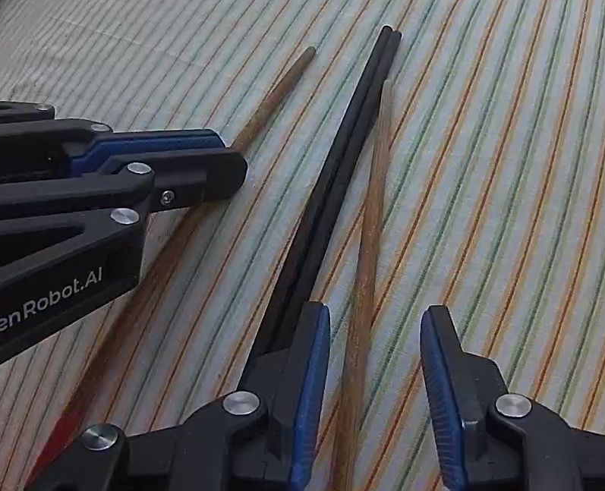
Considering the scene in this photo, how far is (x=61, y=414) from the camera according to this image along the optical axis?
0.163m

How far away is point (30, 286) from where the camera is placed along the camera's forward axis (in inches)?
3.23

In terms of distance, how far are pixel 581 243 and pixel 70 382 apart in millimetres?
194

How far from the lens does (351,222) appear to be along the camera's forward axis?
0.156 metres

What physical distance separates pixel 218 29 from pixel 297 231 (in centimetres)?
11.3

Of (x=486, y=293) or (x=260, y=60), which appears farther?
(x=260, y=60)

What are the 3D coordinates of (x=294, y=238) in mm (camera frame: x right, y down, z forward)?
(-3, -2, 154)

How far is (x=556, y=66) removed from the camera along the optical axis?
153mm

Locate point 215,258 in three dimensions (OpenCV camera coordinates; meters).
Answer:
(-0.031, 0.005, 0.165)

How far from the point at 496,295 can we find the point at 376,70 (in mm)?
94

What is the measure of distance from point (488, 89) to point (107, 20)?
0.207m

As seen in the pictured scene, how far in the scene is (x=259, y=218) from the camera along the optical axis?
165mm

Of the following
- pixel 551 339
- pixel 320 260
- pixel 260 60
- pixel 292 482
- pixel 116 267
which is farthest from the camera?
pixel 260 60

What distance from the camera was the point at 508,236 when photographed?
14.1 centimetres

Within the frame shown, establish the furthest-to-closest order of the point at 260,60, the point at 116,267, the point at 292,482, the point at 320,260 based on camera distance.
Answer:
1. the point at 260,60
2. the point at 320,260
3. the point at 116,267
4. the point at 292,482

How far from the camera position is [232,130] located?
17.9 centimetres

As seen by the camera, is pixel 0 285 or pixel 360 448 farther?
pixel 360 448

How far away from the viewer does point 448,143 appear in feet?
0.509

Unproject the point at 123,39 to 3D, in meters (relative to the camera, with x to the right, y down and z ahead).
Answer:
(-0.098, -0.104, 0.216)

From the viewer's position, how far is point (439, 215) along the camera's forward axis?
149 mm

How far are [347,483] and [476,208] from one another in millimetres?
98

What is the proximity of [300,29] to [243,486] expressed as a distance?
178 millimetres

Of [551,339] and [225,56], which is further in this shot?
[225,56]
